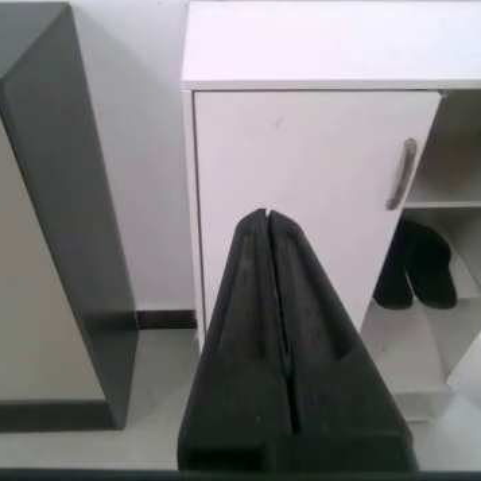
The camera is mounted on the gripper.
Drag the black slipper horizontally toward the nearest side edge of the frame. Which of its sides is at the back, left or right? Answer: left
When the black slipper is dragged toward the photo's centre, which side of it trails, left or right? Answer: right
